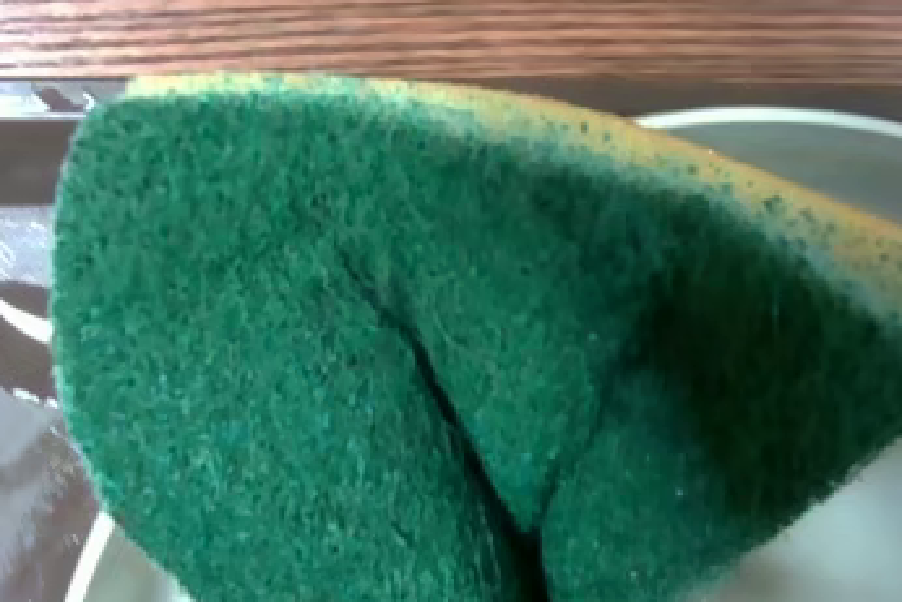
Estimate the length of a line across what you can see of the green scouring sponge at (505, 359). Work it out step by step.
True size ≈ 5.9 cm
Edge pixels: (225, 79), (719, 573)
Size in the image = √((719 - 225)² + (573 - 79)²) = 699 px
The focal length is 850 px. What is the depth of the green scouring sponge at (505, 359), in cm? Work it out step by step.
Depth = focal length · true size / size in the image = 850 · 5.9 / 699 = 7.2 cm
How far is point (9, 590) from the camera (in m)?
0.124
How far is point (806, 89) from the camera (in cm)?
12.5
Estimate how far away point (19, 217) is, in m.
0.114
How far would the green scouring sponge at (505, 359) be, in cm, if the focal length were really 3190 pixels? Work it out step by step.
Depth = focal length · true size / size in the image = 3190 · 5.9 / 699 = 26.9 cm
